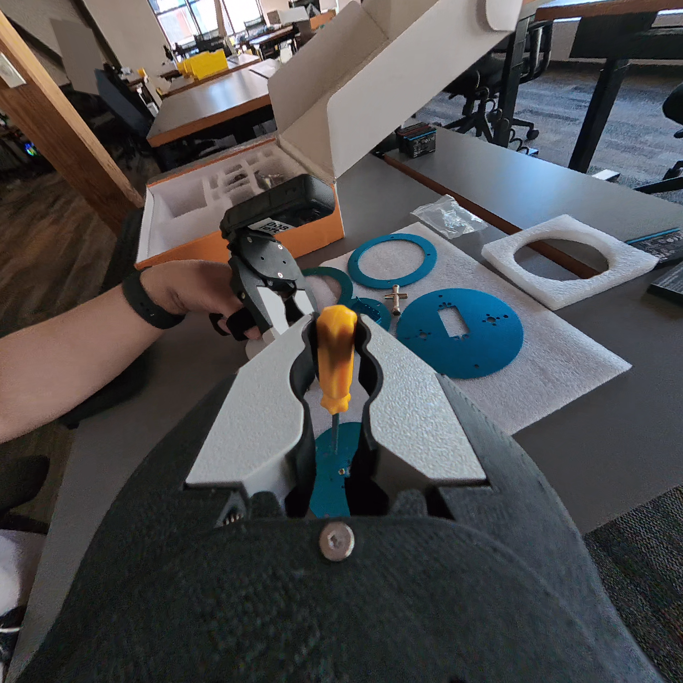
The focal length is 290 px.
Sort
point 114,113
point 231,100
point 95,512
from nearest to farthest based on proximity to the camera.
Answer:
point 95,512, point 231,100, point 114,113

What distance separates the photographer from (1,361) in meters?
0.293

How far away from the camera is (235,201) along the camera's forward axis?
50.6cm

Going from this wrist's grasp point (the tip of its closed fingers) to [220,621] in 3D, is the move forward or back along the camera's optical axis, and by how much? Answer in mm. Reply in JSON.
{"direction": "back", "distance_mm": 112}

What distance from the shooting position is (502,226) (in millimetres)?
408

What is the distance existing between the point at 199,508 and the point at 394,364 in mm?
67

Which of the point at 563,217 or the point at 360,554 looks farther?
the point at 563,217

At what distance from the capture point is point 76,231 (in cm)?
309.1

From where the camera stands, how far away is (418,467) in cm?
6.6

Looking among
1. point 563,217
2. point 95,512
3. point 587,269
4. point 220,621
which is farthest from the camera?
point 563,217

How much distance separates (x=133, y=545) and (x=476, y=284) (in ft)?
1.157

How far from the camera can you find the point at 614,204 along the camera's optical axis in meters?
0.370

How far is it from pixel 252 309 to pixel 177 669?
228 millimetres

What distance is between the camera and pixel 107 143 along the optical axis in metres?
4.116

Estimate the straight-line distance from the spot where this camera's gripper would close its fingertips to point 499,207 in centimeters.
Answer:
40.0

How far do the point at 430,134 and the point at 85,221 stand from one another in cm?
416.9

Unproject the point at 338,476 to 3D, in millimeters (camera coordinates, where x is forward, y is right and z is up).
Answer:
(229, -3, -108)

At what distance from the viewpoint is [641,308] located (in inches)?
10.65

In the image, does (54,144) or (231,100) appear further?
(54,144)

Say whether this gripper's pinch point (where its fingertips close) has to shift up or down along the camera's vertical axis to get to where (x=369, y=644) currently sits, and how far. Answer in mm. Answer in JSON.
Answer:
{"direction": "down", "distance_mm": 55}

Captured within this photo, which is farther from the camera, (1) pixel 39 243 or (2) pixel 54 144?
(1) pixel 39 243

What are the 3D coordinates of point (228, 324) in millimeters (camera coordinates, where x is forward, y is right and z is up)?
(269, -106, 16)

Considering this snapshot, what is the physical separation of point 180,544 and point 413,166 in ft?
2.186

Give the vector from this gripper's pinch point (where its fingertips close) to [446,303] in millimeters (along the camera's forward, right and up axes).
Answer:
(168, 119, 30)

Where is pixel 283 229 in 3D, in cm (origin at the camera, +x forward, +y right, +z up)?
(28.5, -5.8, 11.2)

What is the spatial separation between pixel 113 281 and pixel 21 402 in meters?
0.260

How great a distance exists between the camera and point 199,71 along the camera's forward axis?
2235 millimetres
